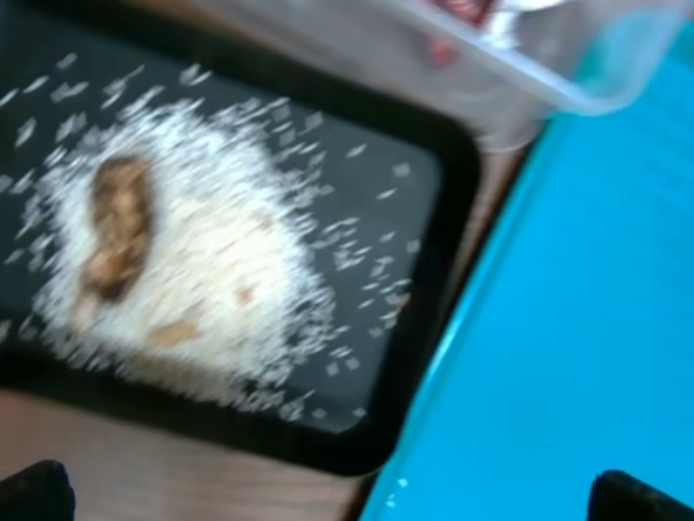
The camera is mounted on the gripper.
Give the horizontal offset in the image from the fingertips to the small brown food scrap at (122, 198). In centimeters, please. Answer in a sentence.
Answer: The lateral offset of the small brown food scrap at (122, 198) from the gripper fingertips is 9.9 centimeters left.
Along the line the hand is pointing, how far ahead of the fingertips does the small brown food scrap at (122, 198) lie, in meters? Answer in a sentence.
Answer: In the gripper's forward direction, the gap from the tips to the small brown food scrap at (122, 198) measures 0.179 meters.
